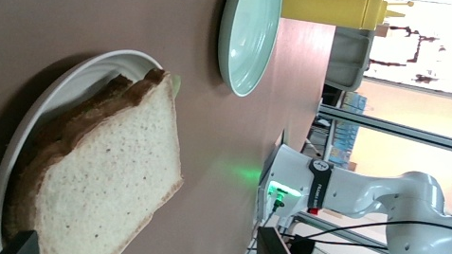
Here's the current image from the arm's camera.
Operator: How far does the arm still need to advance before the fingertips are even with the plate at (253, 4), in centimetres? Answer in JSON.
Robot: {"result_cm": 39.4}
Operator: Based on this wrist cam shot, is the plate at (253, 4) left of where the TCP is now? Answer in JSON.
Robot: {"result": false}
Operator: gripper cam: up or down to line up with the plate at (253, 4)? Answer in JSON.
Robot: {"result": "up"}
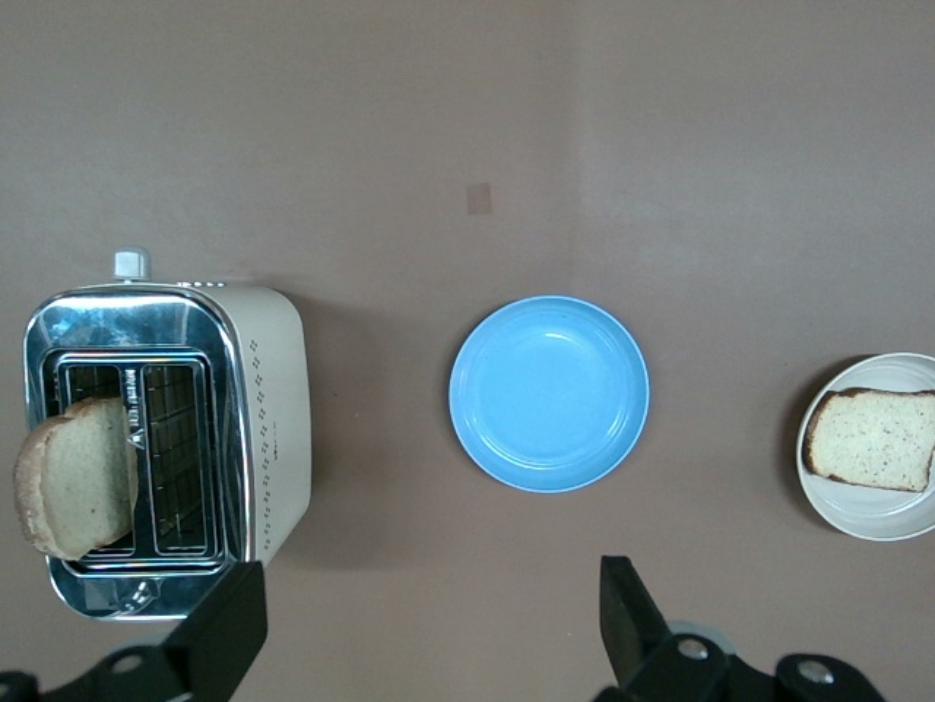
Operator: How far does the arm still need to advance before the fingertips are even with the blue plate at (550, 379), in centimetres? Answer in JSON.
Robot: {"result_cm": 41.2}
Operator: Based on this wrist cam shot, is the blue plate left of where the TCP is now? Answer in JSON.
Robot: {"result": false}
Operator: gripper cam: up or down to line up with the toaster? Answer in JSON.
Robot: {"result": "up"}
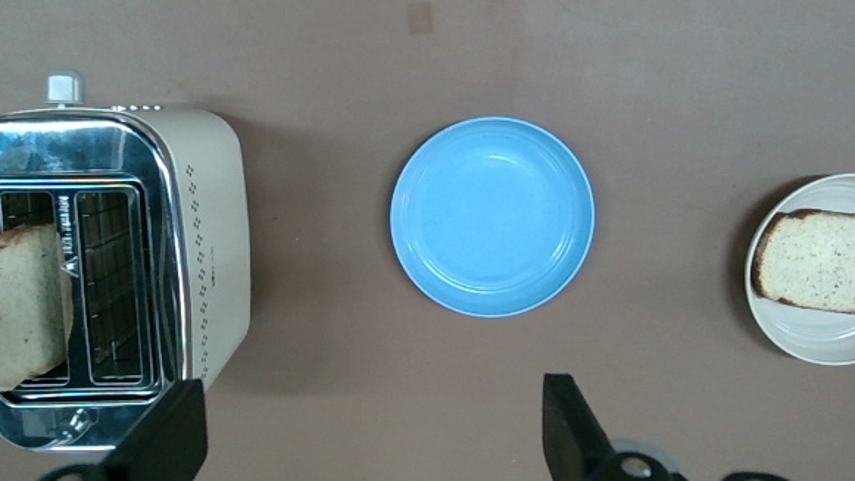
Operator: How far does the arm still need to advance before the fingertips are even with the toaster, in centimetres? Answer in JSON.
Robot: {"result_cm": 22.4}
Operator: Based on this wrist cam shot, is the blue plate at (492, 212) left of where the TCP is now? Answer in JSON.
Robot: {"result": false}
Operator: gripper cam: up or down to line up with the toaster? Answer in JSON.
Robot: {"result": "up"}
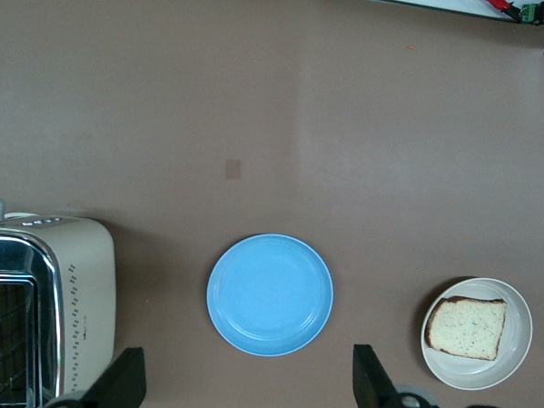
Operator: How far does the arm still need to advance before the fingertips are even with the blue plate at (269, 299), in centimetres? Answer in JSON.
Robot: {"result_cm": 39.7}
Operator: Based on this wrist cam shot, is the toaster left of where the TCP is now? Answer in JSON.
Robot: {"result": true}
